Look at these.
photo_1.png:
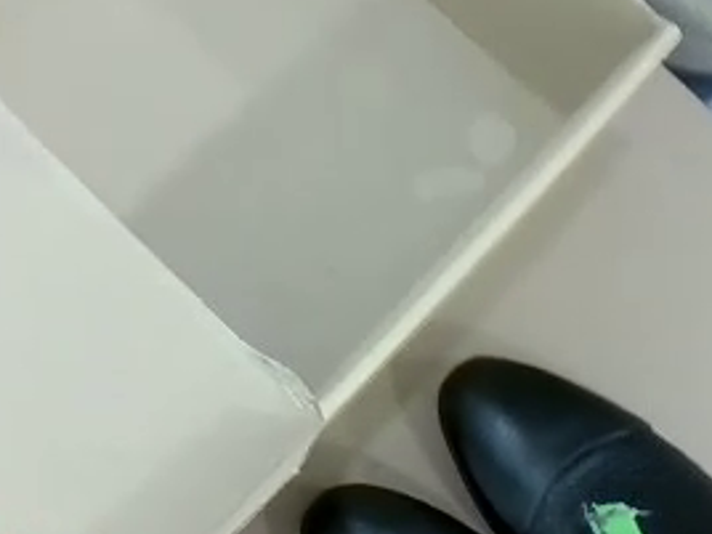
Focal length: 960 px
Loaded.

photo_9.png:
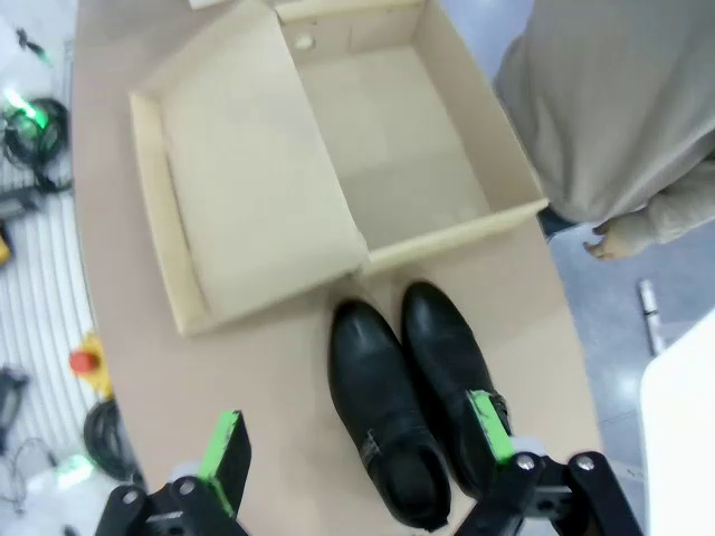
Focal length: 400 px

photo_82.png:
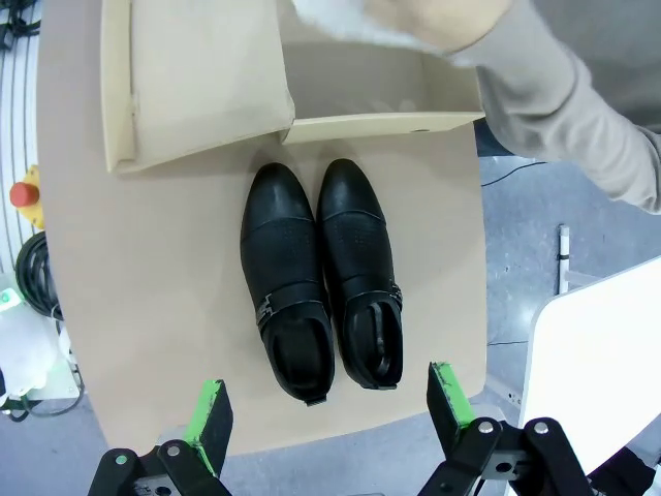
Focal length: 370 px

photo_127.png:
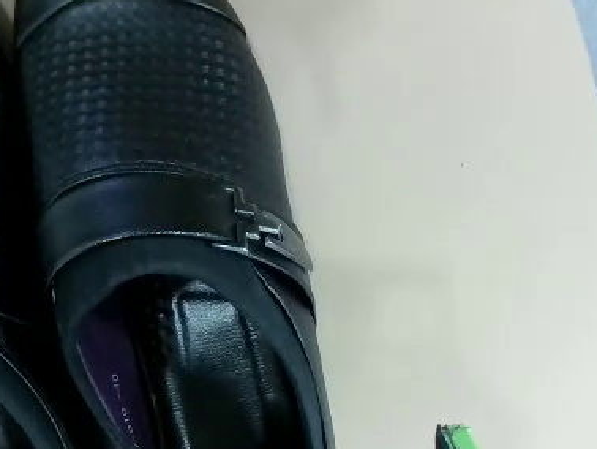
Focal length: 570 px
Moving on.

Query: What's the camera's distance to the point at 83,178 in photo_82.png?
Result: The camera is 391 mm from the point at 83,178 in photo_82.png.
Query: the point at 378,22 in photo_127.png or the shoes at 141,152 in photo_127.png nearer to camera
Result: The shoes at 141,152 in photo_127.png, it seems.
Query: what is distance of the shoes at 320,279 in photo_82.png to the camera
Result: 401 mm.
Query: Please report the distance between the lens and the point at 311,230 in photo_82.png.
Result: Maybe 413 mm.
